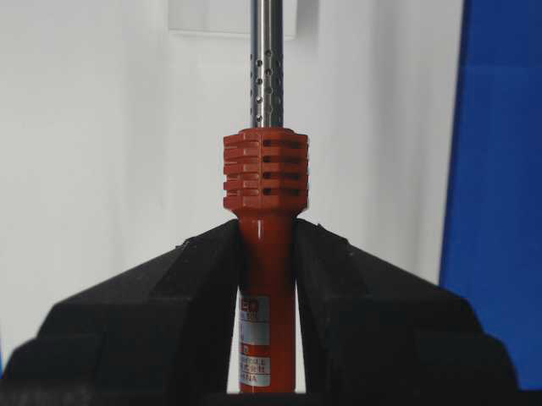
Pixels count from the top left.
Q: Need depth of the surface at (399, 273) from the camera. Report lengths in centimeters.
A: 9.9
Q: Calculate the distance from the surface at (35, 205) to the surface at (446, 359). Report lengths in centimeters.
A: 23.1
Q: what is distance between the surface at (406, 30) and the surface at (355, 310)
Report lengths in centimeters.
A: 22.4
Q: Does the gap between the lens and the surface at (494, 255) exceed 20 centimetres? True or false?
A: True.
